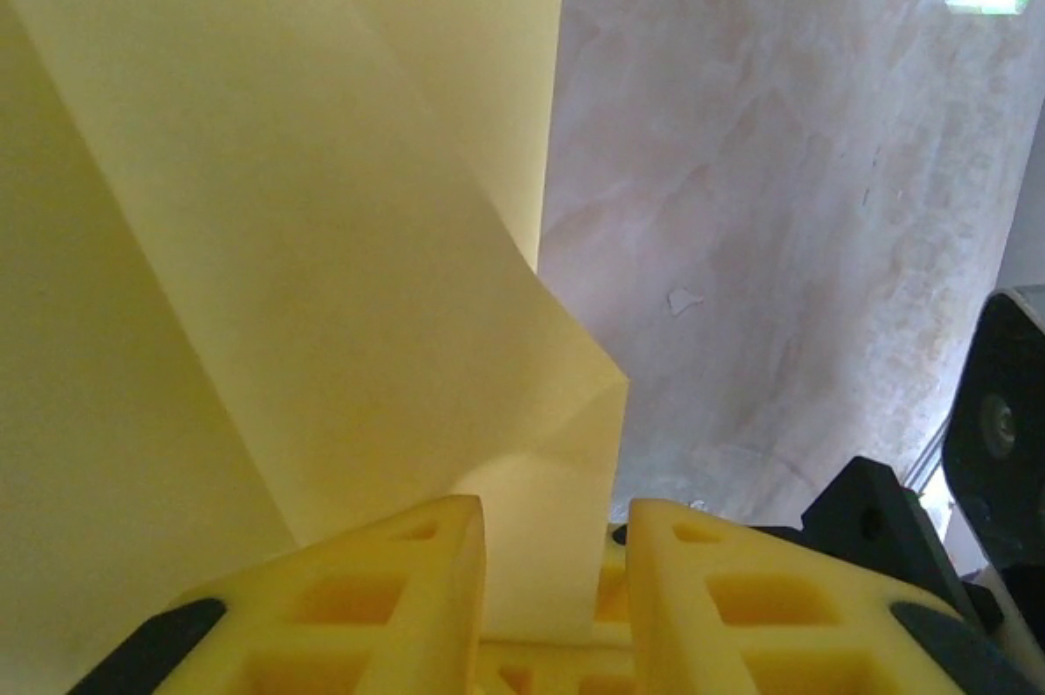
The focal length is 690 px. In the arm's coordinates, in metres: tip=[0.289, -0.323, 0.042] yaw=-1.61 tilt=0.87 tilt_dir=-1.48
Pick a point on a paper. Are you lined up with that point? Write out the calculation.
Paper: at (264, 292)
Spot straight below the gripper: (518, 509)
Gap right in the picture ≈ -0.024 m
Gap up in the picture ≈ 0.037 m
Picture right, in the arm's axes = (cos(yaw), sin(yaw)) = (cos(-1.61), sin(-1.61)) = (-0.039, -0.999)
Picture up, in the arm's axes = (-sin(yaw), cos(yaw)) = (0.999, -0.039)
Move = gap right × picture right + gap up × picture up = -0.024 × (-0.039, -0.999) + 0.037 × (0.999, -0.039) = (0.038, 0.023) m
Target = tip + move = (0.289, -0.323) + (0.038, 0.023) = (0.327, -0.300) m
Distance to move = √(0.038² + 0.023²) = 0.044 m
Lined up (within 0.02 m)? 0.044 ≥ 0.02, so no
